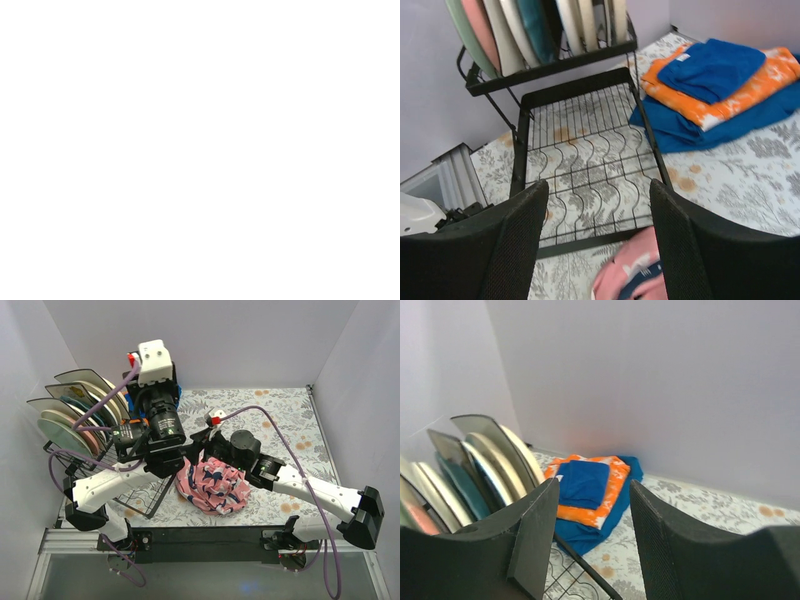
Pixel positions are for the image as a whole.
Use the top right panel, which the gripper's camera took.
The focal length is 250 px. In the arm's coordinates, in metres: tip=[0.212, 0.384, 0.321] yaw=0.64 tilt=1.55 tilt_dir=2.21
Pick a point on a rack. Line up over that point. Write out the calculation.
Rack: pixel (587, 143)
Going straight down, the gripper lands at: (639, 274)
Error right in the picture ≈ -0.093 m
Error up in the picture ≈ 0.285 m
Picture right, in the arm's axes = (cos(yaw), sin(yaw)) = (cos(0.64), sin(0.64)) = (0.802, 0.597)
Picture up, in the arm's axes = (-sin(yaw), cos(yaw)) = (-0.597, 0.802)
Move = error right × picture right + error up × picture up = -0.093 × (0.802, 0.597) + 0.285 × (-0.597, 0.802) = (-0.245, 0.173) m
New position = tip + move = (0.212, 0.384) + (-0.245, 0.173) = (-0.033, 0.557) m
Length of the move = √((-0.245)² + 0.173²) = 0.300 m
Lined up already (within 0.02 m)? 0.300 ≥ 0.02, so no
